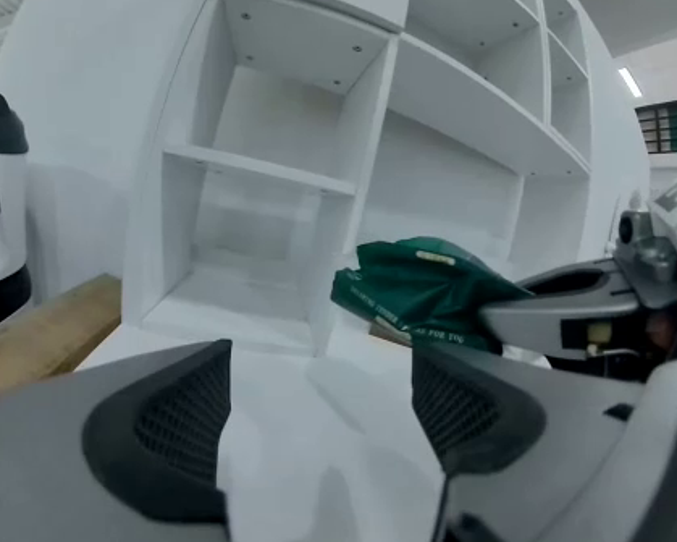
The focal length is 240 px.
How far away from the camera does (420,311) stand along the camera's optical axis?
0.576 feet

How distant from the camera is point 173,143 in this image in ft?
0.82

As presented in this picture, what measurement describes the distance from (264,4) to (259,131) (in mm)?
317

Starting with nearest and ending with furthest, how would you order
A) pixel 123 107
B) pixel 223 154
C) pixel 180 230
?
pixel 223 154
pixel 180 230
pixel 123 107

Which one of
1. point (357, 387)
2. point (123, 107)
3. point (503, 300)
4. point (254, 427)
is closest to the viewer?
point (503, 300)

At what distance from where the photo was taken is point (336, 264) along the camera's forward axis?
0.34m

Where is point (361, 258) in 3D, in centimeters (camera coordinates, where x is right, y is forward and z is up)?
(2.2, 23.4, 1.2)

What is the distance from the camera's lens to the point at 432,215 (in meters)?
0.66

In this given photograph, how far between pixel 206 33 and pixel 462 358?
0.42m

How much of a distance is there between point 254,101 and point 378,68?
350 millimetres

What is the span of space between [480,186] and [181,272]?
0.84 meters

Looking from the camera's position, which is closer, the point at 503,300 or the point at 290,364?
the point at 503,300

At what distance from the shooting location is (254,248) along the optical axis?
591 mm

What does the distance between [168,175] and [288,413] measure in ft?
1.07

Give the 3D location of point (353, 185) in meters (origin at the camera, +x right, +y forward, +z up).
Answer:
(0.020, 0.305, 0.111)

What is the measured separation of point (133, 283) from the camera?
0.865ft

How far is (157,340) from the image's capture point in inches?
10.63

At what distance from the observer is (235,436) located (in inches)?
7.70

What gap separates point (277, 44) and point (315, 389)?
531mm

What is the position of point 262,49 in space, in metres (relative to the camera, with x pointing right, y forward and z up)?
(-0.132, 0.313, 0.391)

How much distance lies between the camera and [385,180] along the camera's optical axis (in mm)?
601

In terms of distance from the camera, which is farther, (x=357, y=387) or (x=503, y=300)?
(x=357, y=387)

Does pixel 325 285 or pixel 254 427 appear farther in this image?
pixel 325 285
